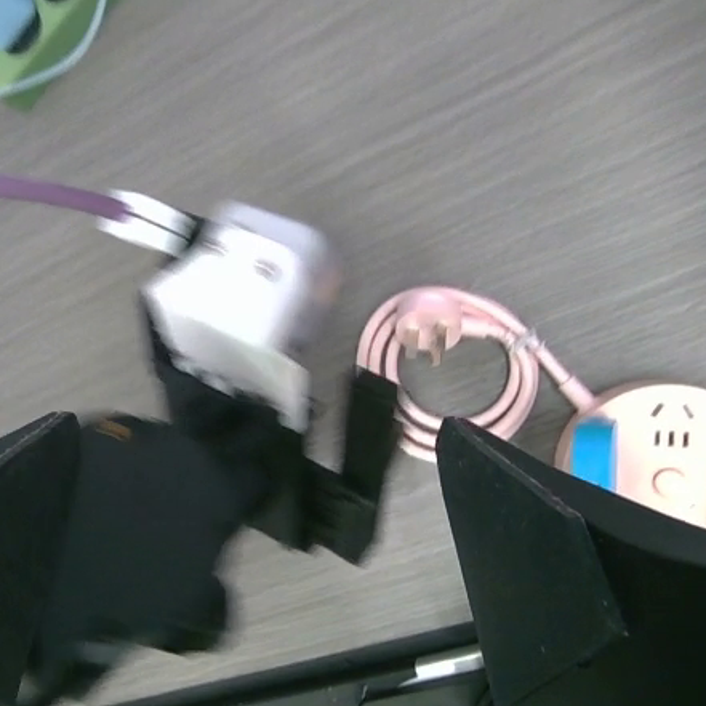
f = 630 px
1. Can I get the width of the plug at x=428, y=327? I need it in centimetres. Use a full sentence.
Side to side, the width of the plug at x=428, y=327 is about 4 cm.
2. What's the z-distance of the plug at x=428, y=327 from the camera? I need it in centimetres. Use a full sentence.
The distance between the camera and the plug at x=428, y=327 comes out to 35 cm.
